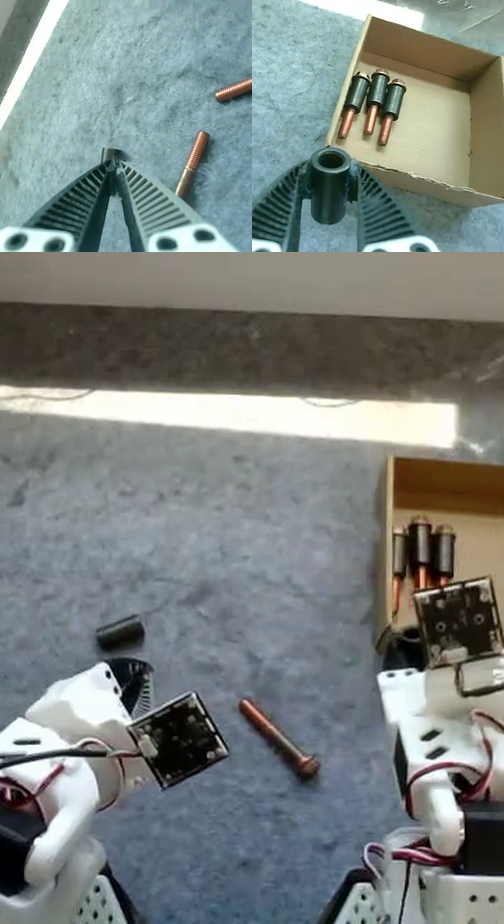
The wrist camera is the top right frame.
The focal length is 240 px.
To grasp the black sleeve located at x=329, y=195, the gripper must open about 1.9 centimetres.
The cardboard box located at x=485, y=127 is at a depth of 24.3 centimetres.
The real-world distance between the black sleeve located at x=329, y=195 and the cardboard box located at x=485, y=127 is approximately 19.8 centimetres.
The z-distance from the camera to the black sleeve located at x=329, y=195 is 11.4 centimetres.
